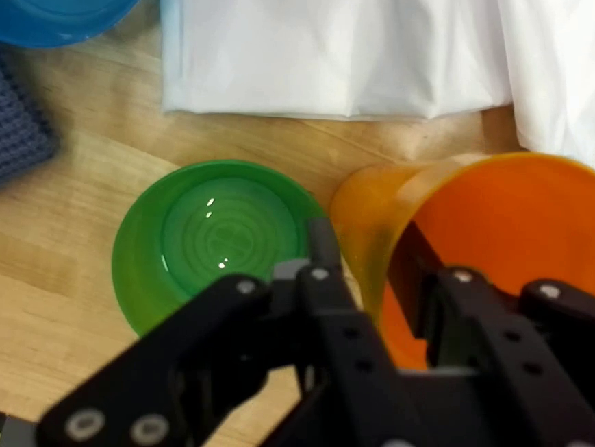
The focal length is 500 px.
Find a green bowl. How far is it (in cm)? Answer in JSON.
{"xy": [214, 225], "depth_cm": 30.3}
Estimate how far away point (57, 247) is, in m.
0.308
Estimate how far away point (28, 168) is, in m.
0.267
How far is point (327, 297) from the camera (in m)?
0.115
